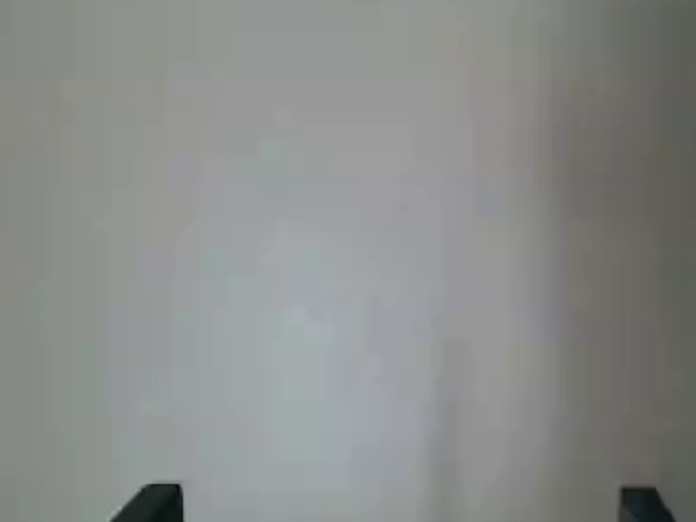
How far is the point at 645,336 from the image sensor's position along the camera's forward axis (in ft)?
1.96

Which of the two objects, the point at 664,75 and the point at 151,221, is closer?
the point at 664,75

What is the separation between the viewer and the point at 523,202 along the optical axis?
59.9cm

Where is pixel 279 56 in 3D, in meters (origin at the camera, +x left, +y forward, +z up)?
(0.055, 0.614, 0.167)

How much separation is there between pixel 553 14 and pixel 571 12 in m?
0.01

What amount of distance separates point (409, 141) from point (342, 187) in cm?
6.7

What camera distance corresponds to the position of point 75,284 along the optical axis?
661 mm

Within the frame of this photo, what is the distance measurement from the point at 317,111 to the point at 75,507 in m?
0.41

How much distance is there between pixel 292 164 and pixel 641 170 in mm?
287

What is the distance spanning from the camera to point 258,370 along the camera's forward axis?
0.65m

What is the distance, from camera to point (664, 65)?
22.43 inches

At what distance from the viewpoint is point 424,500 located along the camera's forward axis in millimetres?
639

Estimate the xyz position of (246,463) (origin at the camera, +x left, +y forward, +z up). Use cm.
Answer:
(8.6, 65.8, -17.6)

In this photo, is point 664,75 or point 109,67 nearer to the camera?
point 664,75

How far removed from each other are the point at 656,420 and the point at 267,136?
0.41 m

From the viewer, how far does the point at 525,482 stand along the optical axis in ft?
2.05

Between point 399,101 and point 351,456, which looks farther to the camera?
point 351,456

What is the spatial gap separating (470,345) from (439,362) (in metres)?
0.03

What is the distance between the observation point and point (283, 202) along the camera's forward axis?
62.7 centimetres

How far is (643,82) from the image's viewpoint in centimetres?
57.4

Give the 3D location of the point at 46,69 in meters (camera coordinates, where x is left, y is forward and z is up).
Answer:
(0.246, 0.643, 0.158)
